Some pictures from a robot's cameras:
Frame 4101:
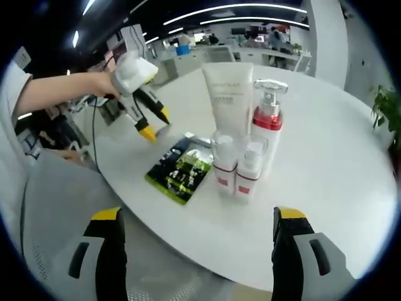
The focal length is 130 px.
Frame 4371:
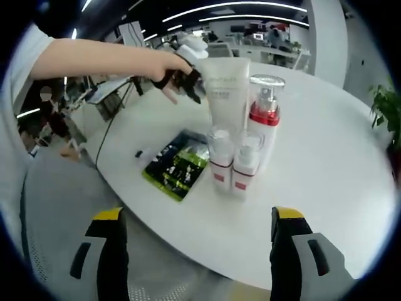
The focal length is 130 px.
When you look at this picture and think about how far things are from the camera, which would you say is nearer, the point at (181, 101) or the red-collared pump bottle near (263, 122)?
The red-collared pump bottle near (263, 122)
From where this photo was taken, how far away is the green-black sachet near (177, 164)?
26.8 cm
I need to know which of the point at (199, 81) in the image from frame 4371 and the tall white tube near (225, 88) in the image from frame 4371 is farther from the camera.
The point at (199, 81) in the image from frame 4371
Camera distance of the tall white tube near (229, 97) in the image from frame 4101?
14.7 cm
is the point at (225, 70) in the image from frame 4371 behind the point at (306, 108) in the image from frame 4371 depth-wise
No
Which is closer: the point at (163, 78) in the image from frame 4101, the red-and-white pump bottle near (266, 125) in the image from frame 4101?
The red-and-white pump bottle near (266, 125) in the image from frame 4101
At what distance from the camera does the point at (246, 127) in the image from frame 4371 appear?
16.2 cm
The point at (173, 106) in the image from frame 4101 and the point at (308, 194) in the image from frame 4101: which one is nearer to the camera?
The point at (308, 194) in the image from frame 4101
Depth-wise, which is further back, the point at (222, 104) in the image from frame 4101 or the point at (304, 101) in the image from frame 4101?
The point at (304, 101) in the image from frame 4101
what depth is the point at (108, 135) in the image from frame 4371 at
42.9 cm
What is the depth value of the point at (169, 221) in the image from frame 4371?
19.4 cm
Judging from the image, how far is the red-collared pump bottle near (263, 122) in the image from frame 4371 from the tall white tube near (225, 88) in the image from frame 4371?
6.0 cm
